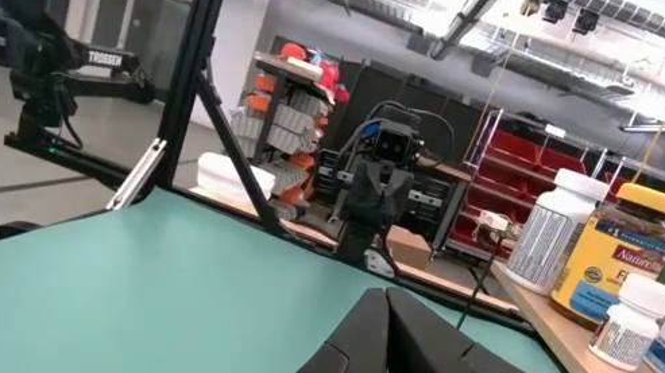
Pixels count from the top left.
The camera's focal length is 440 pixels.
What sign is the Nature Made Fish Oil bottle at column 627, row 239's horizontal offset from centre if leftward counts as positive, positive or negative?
negative
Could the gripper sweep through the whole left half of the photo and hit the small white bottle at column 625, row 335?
no
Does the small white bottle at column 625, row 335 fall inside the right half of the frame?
yes
